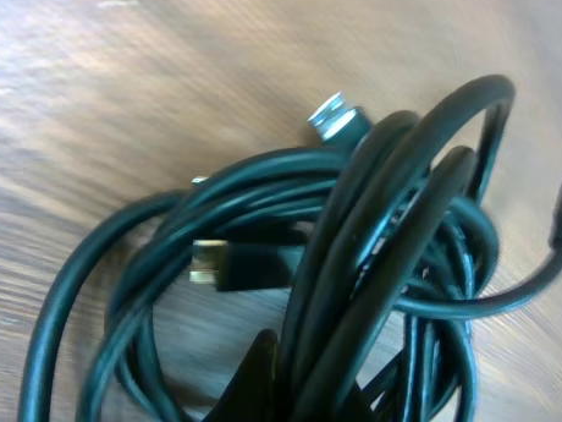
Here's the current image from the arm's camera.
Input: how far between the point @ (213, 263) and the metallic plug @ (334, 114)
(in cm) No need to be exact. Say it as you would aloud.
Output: six centimetres
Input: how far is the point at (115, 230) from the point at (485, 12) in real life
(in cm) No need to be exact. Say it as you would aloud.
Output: seventeen centimetres
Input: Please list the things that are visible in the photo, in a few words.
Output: Dark cables, metal-tipped plugs, wooden surface
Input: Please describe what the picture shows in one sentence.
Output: The picture shows coiled dark cables with metal-tipped plugs above a brown, wood-grained surface.
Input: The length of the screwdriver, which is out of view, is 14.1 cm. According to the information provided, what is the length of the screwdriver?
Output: The length of the screwdriver is 14.1 cm.
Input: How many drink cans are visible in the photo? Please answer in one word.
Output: Zero
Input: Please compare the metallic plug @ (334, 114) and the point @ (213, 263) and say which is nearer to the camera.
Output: the point @ (213, 263)
